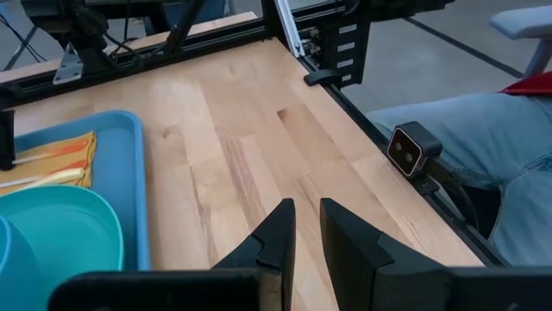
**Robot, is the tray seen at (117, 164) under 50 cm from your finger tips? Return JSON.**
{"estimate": true}

